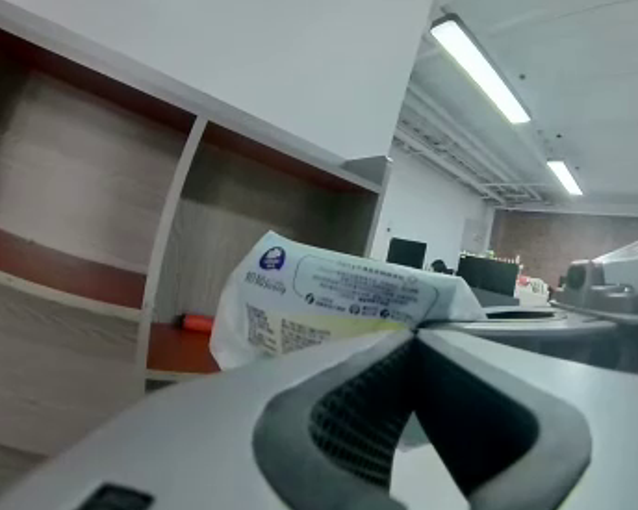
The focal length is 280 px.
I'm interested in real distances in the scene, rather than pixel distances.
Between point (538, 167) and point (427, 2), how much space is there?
4.008m

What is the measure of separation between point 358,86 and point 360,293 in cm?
49.8

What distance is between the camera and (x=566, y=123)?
6.490ft

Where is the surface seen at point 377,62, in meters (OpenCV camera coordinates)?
(0.101, -0.404, 0.494)

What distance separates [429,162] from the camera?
4.138 meters

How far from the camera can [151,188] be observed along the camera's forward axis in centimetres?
37.3

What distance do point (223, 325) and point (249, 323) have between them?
0.021m

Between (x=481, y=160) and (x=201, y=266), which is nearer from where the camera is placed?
(x=201, y=266)

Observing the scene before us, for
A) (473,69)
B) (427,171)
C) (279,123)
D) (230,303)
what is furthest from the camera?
(427,171)

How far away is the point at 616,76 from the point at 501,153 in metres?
2.114

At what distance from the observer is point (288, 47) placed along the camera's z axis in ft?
1.356

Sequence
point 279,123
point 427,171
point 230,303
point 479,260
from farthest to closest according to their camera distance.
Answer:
point 427,171 → point 479,260 → point 279,123 → point 230,303

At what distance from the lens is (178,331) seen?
1.338ft

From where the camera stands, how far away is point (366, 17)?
0.457m

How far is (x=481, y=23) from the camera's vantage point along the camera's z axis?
4.548ft

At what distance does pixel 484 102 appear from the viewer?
2282 mm

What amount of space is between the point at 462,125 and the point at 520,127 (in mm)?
765

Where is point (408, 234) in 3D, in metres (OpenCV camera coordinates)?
(1.366, -0.294, 4.170)

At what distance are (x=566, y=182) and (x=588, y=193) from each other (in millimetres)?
1134

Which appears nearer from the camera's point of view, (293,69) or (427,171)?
(293,69)

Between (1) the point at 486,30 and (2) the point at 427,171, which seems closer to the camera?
(1) the point at 486,30

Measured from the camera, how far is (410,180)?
159.50 inches

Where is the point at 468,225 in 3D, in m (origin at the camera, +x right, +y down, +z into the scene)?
(2.593, -0.467, 4.427)
